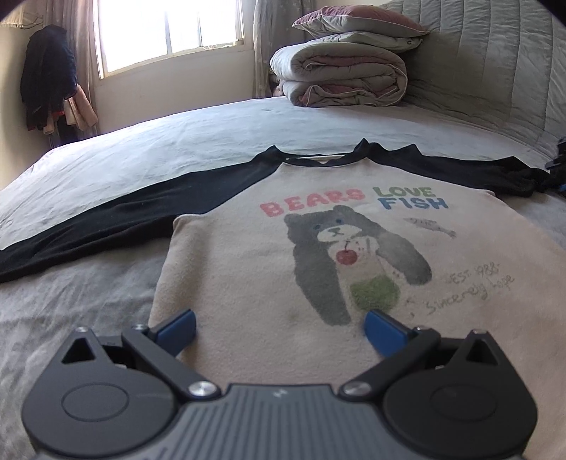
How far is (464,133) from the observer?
1.729 ft

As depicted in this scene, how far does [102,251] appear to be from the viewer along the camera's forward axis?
8.69 inches

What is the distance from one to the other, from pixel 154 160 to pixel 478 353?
56.0 centimetres

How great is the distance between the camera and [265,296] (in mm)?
165

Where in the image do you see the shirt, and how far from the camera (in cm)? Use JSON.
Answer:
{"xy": [290, 255], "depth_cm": 19.6}

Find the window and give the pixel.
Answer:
[169,32]

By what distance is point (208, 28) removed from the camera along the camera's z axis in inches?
67.92

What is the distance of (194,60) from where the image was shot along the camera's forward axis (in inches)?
70.78

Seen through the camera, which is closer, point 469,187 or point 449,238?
point 449,238

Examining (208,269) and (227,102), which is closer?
(208,269)

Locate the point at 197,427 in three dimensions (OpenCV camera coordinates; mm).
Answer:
(-18, 39, 46)

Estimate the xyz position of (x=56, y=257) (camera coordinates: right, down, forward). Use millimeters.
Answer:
(-240, 8, 209)

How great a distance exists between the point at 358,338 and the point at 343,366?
0.02m

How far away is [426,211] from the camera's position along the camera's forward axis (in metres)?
0.23

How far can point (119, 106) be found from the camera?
5.922ft

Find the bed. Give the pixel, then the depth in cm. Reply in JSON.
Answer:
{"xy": [176, 141], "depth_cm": 58.7}

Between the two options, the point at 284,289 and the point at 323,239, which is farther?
the point at 323,239

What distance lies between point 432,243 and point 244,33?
2.48m

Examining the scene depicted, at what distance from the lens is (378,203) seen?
249 millimetres

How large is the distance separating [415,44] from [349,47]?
348mm
